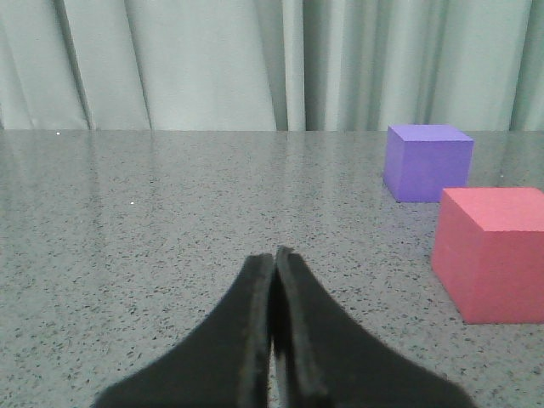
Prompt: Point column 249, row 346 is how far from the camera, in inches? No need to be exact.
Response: 3

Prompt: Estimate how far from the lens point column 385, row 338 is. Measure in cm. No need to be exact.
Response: 23

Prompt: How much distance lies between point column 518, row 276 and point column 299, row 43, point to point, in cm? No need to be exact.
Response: 46

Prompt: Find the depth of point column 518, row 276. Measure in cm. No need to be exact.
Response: 23

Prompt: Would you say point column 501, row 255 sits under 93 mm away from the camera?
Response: no

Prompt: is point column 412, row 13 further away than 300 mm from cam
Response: yes

